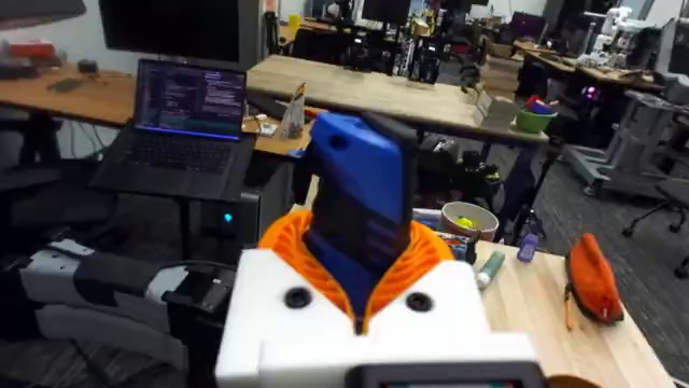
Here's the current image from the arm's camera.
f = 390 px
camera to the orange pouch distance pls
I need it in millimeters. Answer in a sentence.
The camera is separated from the orange pouch by 807 millimeters.
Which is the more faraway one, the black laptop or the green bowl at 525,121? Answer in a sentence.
From the camera's viewpoint, the farther of the black laptop and the green bowl at 525,121 is the green bowl.
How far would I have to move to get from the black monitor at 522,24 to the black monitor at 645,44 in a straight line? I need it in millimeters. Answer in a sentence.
The segment joining the black monitor at 522,24 and the black monitor at 645,44 has a length of 2137 millimeters.
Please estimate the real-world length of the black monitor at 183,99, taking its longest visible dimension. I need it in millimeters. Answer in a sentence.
The true length of the black monitor at 183,99, not its pixel size, is 299 millimeters.
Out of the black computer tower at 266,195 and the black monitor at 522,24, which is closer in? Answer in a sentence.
Weighing the black computer tower at 266,195 against the black monitor at 522,24 for camera distance, the nearer is the black computer tower.
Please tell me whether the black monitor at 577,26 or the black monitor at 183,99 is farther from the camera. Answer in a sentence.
Of the black monitor at 577,26 and the black monitor at 183,99, the one sitting further away is the black monitor at 577,26.
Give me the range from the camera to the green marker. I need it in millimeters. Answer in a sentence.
The green marker is at a depth of 816 millimeters.
